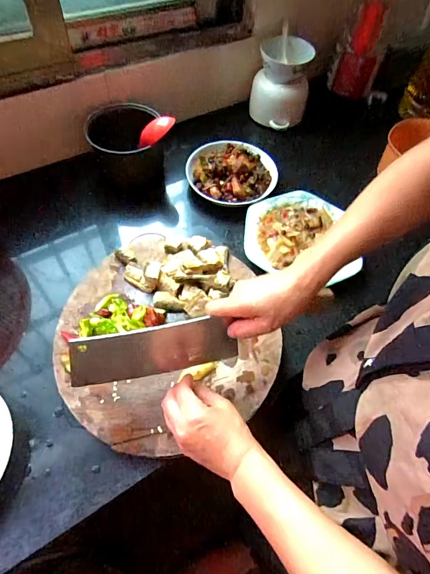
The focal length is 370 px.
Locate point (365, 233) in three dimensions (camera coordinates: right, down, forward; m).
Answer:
(0.163, -0.060, 0.390)

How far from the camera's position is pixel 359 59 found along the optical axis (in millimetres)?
797

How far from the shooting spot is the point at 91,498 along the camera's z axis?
45.5cm

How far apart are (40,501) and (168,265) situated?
33.0 cm

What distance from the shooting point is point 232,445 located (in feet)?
1.31

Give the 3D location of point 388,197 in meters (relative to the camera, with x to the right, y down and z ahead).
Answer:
(0.180, -0.094, 0.371)

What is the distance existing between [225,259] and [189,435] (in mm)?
276

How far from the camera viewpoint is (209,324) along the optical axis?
1.442ft

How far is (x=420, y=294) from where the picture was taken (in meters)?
0.27

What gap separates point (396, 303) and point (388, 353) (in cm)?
4.6

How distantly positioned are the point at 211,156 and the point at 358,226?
0.43m

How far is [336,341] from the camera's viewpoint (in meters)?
0.47

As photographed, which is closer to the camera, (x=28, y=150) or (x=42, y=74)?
(x=42, y=74)

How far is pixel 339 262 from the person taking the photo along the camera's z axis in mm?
398

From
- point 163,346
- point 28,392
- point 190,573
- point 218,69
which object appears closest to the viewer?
point 163,346

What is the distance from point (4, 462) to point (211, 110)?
0.77 m

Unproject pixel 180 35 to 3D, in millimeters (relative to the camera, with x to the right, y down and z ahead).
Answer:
(-65, -491, 689)

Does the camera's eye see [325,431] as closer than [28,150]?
Yes

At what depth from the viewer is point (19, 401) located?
19.64 inches

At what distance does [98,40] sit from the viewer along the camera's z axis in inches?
24.47

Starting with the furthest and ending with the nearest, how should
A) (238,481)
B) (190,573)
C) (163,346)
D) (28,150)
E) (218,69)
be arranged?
(190,573)
(218,69)
(28,150)
(163,346)
(238,481)

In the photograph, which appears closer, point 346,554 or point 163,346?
point 346,554

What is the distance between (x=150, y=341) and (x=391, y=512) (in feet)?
0.89
